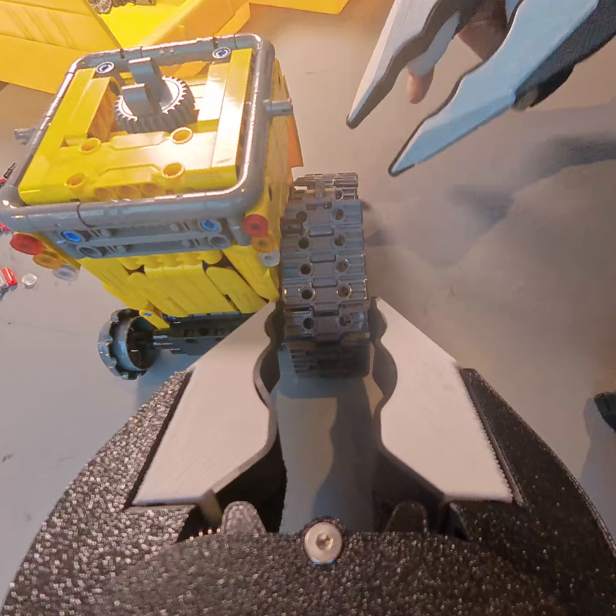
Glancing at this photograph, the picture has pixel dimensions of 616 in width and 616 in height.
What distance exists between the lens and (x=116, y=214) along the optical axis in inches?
4.27

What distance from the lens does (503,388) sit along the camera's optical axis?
0.558 ft

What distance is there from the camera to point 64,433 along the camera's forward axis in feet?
0.62

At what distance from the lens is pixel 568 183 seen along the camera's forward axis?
0.23m

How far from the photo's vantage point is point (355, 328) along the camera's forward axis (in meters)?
0.14

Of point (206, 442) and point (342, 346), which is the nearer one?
point (206, 442)

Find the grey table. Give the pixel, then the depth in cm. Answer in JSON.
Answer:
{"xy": [491, 284], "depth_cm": 20.3}

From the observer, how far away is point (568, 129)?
10.30 inches

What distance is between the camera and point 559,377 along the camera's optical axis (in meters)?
0.17

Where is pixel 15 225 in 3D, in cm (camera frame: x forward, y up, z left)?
(11.4, 2.5, 9.2)

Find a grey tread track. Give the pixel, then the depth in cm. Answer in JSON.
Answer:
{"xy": [323, 267], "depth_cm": 14.6}

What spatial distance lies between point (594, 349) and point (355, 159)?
215 mm

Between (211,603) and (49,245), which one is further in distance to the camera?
(49,245)

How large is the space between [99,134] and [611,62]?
0.42m

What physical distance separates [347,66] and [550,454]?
383 mm

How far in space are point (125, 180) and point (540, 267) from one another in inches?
9.01

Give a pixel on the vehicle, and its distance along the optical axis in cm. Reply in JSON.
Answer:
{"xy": [139, 158], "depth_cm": 11.5}

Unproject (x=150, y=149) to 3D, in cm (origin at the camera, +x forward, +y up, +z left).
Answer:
(11.7, 5.1, 5.1)

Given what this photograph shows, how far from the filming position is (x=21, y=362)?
0.714ft

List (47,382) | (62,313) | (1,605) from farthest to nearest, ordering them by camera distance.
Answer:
(62,313) > (47,382) > (1,605)
